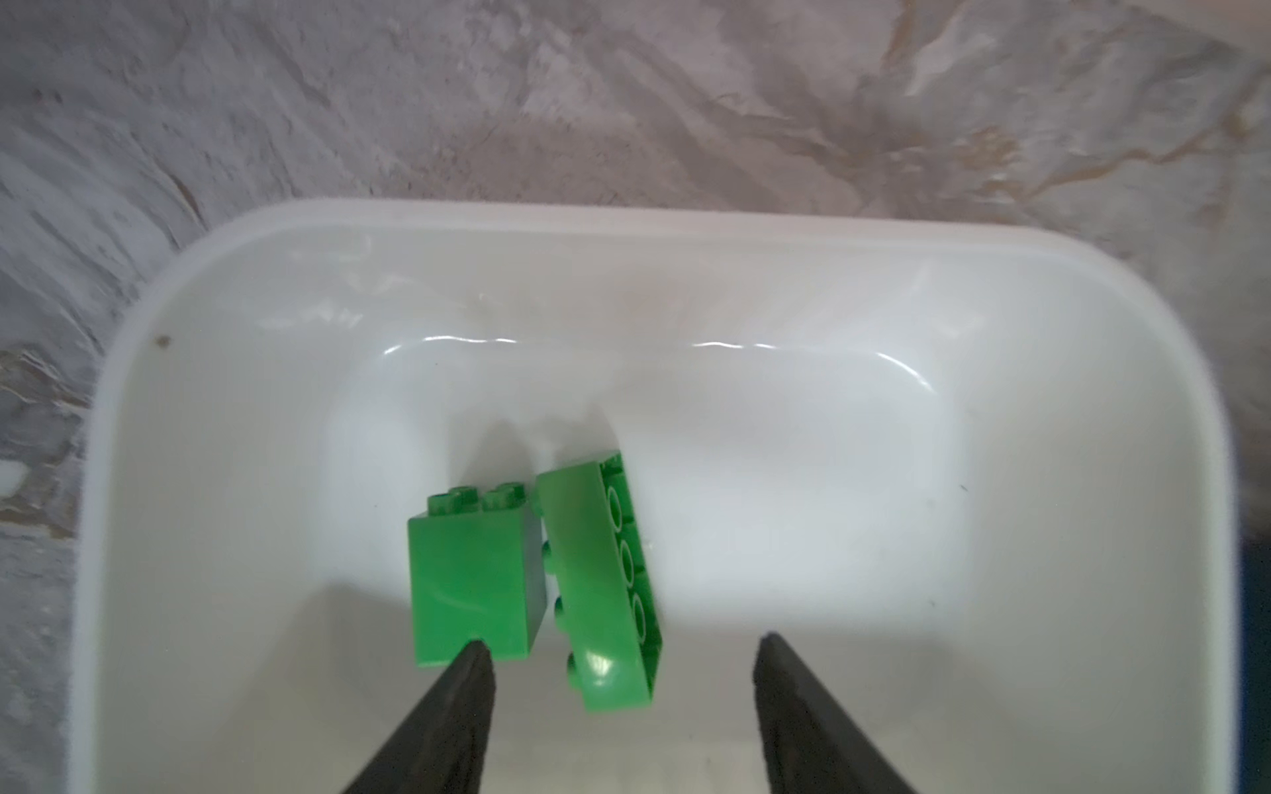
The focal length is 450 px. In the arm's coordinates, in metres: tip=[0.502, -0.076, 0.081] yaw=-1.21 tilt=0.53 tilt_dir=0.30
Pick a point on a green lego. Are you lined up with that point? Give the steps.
Green lego: at (593, 558)
Where the gripper would land: (614, 614)
Gap right in the image ~ -0.005 m
Gap up in the image ~ 0.014 m
Image right, in the arm's axes = (cos(yaw), sin(yaw)) = (cos(-1.21), sin(-1.21)) = (0.353, -0.936)
Image up, in the arm's axes = (-sin(yaw), cos(yaw)) = (0.936, 0.353)
Move = gap right * image right + gap up * image up = -0.005 * (0.353, -0.936) + 0.014 * (0.936, 0.353) = (0.011, 0.010) m
New position = tip + move = (0.502, -0.076) + (0.011, 0.010) = (0.513, -0.066) m
Length of the move = sqrt(0.011**2 + 0.010**2) = 0.015 m
Lined up (within 0.02 m)? 0.015 < 0.02, so yes
